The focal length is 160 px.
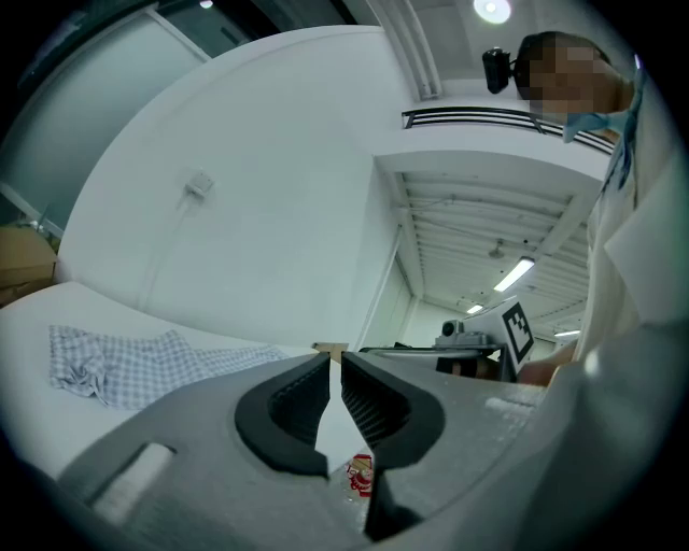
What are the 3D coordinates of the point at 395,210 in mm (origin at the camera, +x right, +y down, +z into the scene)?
(727, -834, 2008)

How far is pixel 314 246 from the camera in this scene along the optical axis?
102.2cm

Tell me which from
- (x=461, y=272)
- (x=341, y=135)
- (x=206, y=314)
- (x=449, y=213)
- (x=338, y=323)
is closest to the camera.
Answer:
(x=206, y=314)

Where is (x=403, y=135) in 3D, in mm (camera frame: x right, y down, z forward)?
(626, -1387, 1277)

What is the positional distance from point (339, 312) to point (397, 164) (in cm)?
151.2

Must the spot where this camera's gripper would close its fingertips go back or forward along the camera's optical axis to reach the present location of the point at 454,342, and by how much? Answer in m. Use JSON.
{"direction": "forward", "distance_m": 0.043}

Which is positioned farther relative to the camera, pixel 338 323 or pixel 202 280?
pixel 338 323

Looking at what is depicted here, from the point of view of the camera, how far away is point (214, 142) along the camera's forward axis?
432mm

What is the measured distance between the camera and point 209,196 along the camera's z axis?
0.49 m

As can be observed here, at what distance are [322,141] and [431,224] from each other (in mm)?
2017

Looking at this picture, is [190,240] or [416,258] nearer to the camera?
[190,240]

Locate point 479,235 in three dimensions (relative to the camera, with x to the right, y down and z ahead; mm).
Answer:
(2001, -552, 1893)

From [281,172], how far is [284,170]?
25mm

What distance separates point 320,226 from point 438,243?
2.38 metres

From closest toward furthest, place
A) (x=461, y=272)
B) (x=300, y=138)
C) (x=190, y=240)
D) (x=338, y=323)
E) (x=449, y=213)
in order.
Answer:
(x=190, y=240), (x=300, y=138), (x=338, y=323), (x=449, y=213), (x=461, y=272)

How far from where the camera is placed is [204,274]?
1.769 ft

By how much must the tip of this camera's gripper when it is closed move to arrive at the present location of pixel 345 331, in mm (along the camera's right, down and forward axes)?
(38, 545, 1490)

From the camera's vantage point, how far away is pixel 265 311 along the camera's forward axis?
811 mm

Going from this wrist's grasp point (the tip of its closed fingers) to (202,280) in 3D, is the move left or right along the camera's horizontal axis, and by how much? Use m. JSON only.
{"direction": "left", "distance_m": 0.559}

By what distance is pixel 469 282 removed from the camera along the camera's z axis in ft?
10.26

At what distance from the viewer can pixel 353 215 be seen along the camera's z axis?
129.5 cm

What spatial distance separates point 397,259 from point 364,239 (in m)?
1.96

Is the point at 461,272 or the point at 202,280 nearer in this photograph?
the point at 202,280

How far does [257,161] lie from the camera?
601mm

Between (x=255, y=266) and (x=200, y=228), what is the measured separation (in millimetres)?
294

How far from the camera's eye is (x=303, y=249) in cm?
94.5

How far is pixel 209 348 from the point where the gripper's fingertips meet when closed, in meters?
0.55
